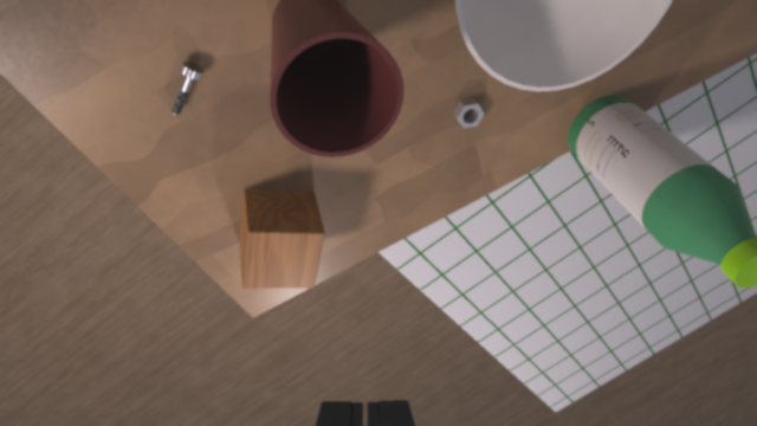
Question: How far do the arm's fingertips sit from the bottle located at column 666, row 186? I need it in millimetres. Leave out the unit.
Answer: 338

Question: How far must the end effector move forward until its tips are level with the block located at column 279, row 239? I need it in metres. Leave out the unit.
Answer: 0.282

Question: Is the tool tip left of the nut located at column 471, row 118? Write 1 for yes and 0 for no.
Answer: 1

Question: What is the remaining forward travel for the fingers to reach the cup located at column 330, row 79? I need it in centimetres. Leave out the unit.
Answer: 27.9

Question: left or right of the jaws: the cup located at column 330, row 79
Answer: left

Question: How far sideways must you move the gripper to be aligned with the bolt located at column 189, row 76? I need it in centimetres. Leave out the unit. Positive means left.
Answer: 11.1

